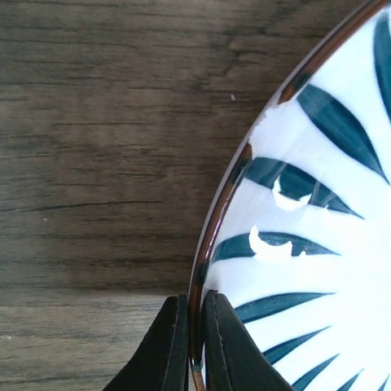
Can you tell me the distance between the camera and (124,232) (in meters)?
0.093

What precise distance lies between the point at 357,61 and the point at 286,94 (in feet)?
0.068

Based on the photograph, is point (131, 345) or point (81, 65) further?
point (131, 345)

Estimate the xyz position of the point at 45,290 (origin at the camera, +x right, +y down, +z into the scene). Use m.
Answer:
(-0.045, 0.029, 0.094)

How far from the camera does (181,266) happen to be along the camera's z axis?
0.101 meters

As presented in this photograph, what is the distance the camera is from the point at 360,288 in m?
0.109

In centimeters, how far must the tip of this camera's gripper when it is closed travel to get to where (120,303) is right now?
2.5

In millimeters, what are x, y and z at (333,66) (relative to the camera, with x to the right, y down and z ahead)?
(36, -33, 82)

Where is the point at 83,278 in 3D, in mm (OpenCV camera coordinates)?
(-34, 25, 95)

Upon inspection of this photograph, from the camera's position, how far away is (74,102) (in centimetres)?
7.9

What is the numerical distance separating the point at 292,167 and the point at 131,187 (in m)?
0.045

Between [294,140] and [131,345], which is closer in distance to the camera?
[294,140]

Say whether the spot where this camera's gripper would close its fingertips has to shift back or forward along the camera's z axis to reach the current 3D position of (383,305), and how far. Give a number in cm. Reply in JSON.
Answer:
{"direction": "forward", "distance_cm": 2.0}

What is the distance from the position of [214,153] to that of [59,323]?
0.234 ft

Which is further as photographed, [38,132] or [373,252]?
[373,252]

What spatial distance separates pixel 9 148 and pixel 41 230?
0.024m

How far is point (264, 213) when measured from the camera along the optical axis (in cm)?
9.2

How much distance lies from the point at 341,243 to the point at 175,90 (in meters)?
0.070

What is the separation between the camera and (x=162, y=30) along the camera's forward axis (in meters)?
0.077

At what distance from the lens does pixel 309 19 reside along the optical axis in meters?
0.083

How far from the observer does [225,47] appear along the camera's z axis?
0.081 meters

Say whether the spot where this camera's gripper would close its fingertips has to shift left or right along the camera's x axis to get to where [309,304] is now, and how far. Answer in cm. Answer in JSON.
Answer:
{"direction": "right", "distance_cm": 3.8}

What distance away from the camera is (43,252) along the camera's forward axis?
90 millimetres

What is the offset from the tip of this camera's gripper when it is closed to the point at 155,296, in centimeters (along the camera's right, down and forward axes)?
(-1.3, -0.3, 0.8)

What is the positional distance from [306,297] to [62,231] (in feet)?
0.261
